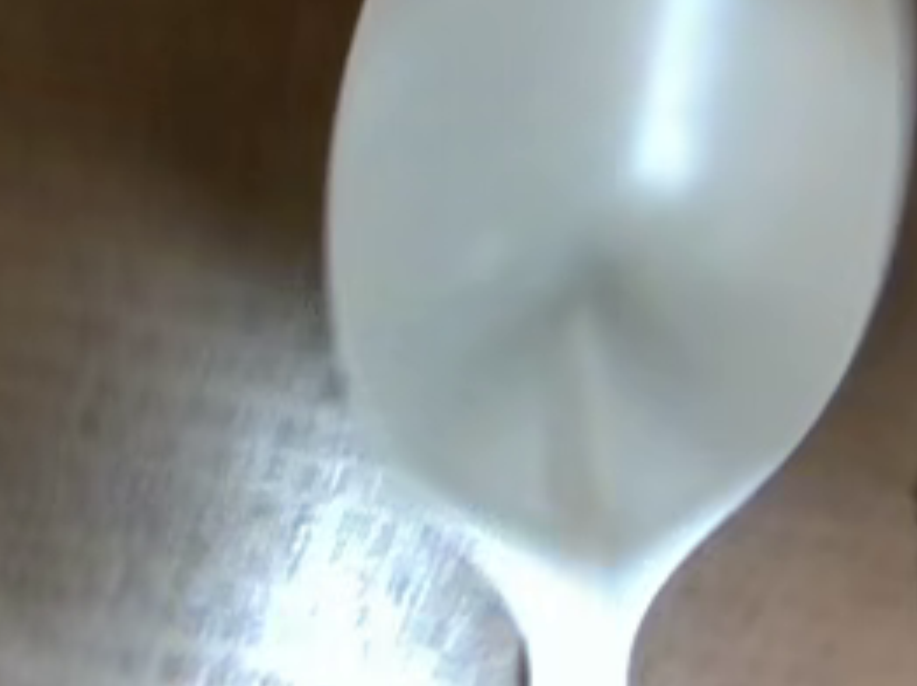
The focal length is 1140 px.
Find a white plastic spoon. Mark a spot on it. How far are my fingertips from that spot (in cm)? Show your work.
Where the fingertips would meet: pixel (391, 643), depth ≈ 9.5 cm
White plastic spoon: pixel (628, 96), depth ≈ 7.5 cm
Forward = object depth - fingertip depth = 7.5 - 9.5 = -2.0 cm
Right of the fingertips ≈ 1.6 cm
Down from the fingertips ≈ -4.3 cm
Total distance = sqrt(forward^2 + right^2 + down^2) = sqrt((-2.0)^2 + 1.6^2 + (-4.3)^2) = 5.0 cm
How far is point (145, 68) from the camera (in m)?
0.08
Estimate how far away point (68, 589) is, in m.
0.10
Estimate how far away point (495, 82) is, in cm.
7.4
